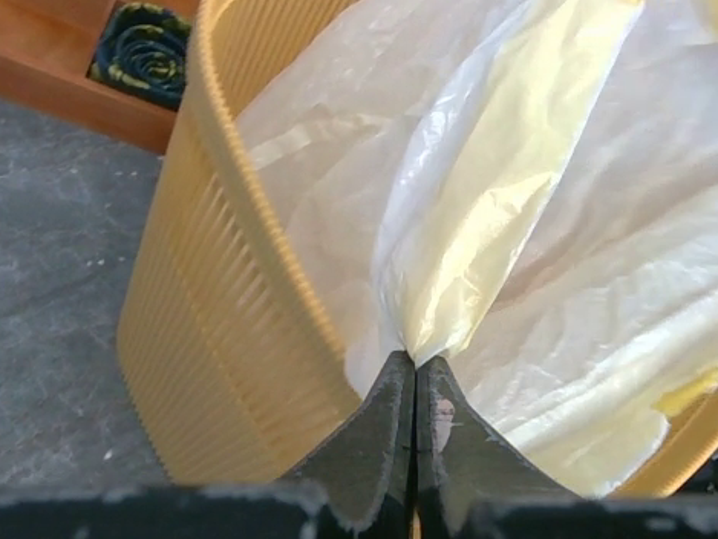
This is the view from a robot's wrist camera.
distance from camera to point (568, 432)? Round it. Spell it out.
Twenty centimetres.
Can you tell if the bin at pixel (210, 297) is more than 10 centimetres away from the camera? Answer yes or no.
Yes.
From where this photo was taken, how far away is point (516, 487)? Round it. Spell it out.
Seven centimetres.
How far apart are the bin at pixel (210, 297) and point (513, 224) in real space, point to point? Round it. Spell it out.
Fifteen centimetres.
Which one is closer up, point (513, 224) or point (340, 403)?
Point (513, 224).
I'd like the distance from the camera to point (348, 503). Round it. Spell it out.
Seven centimetres.
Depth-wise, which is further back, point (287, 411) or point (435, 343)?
Point (287, 411).
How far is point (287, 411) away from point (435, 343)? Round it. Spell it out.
Twelve centimetres.
